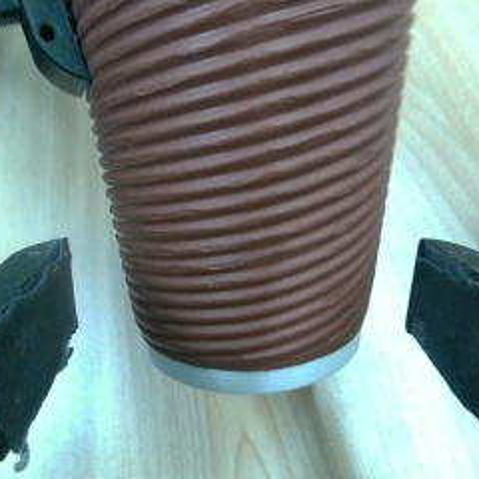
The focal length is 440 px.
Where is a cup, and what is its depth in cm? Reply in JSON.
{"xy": [244, 94], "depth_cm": 8.0}
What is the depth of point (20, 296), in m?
0.073
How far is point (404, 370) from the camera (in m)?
0.157
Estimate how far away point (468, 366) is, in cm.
7.8
